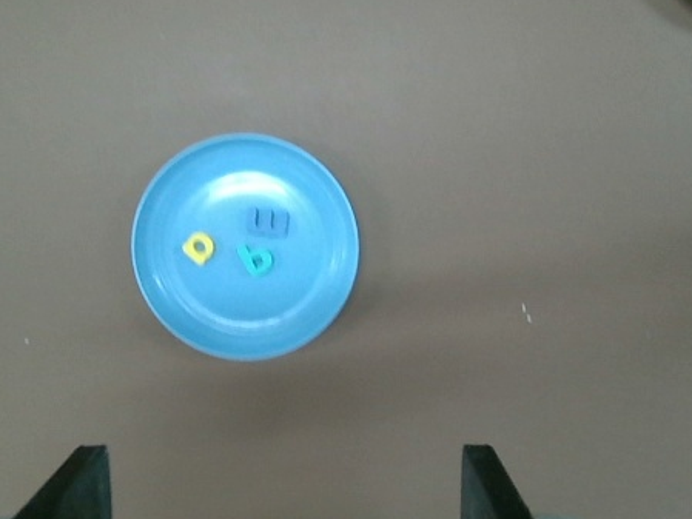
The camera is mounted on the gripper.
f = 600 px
- distance from the spot at pixel (530,359) to the spot at pixel (555,364) (metres): 0.025
- range to the spot at pixel (555,364) (metres): 0.580
- the spot at pixel (461,265) z-depth (metres): 0.560
- the spot at pixel (677,407) range from camera (metres): 0.596
- camera range to the spot at pixel (287,395) (metres): 0.565
- the spot at pixel (469,225) depth value (metres): 0.555
